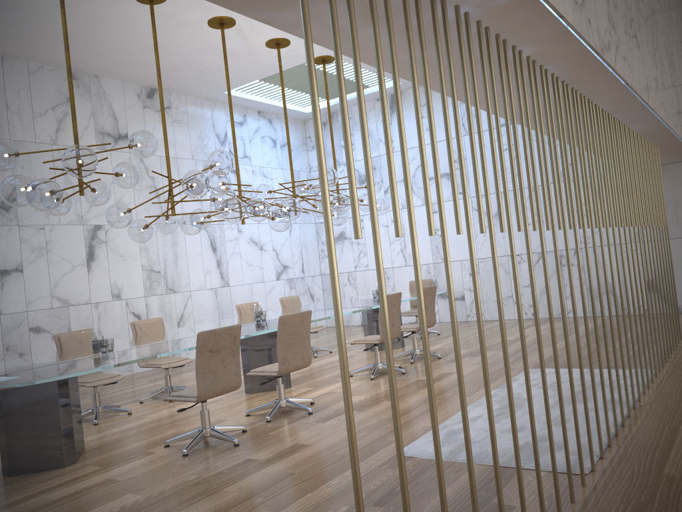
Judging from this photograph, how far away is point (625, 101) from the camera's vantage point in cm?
493

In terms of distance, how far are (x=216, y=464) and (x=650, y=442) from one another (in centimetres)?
309

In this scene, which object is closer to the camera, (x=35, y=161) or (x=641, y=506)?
(x=641, y=506)

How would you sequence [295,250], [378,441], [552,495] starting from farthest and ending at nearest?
[295,250], [378,441], [552,495]

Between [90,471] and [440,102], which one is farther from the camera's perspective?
[440,102]

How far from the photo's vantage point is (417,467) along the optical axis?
3965 mm

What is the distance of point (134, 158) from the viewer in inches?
404

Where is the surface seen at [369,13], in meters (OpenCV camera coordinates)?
(0.13, -1.08, 2.64)

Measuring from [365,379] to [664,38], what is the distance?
17.3ft

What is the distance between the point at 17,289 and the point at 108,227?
177cm

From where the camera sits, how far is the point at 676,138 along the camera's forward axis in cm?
720

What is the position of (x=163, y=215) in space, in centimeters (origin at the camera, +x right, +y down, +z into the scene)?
(-194, -44, 646)

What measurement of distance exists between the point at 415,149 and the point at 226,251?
4.50 metres

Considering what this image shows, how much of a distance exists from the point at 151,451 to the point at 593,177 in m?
4.20

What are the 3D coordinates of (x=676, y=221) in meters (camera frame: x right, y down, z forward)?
(5.59, -0.57, 9.85)

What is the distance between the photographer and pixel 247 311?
29.8 ft

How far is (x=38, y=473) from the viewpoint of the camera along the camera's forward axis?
4.79m

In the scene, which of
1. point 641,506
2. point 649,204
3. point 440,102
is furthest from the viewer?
point 440,102

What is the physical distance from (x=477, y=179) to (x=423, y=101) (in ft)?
34.1

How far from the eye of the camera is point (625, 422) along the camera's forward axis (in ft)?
14.5

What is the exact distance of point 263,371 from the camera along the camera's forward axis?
5821mm

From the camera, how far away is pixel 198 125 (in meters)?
11.5
